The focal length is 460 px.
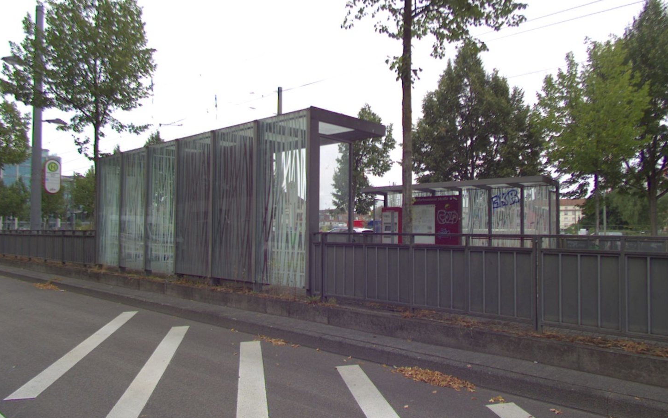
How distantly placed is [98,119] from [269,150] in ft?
24.2

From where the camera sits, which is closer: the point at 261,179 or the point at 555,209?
the point at 261,179

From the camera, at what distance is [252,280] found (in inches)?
286

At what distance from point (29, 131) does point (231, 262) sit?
633 inches

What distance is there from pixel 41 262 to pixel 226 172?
374 inches

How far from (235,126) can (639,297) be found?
6163 millimetres

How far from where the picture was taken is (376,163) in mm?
20529

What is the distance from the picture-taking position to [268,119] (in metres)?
7.32

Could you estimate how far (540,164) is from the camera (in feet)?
86.7

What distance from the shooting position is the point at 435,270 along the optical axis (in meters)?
5.21

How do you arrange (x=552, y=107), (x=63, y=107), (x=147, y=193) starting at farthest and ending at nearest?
(x=552, y=107)
(x=63, y=107)
(x=147, y=193)

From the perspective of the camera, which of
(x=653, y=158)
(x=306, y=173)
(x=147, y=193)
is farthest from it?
(x=653, y=158)

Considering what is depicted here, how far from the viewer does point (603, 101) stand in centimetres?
1432

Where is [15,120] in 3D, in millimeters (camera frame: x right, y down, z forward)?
(-13023, -3523, 18866)

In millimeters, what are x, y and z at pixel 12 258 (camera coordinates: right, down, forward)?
(-11393, 1712, 16306)

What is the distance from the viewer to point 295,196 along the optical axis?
6830 mm

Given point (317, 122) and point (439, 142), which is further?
point (439, 142)

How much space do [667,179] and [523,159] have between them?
7.58 meters

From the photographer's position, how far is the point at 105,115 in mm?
12601

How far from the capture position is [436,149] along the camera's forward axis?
29142mm

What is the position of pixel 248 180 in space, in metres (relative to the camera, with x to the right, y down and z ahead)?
(-1.42, -0.46, 7.69)

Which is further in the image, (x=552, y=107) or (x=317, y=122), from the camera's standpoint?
(x=552, y=107)

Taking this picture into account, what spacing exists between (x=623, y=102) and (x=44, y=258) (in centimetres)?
1770
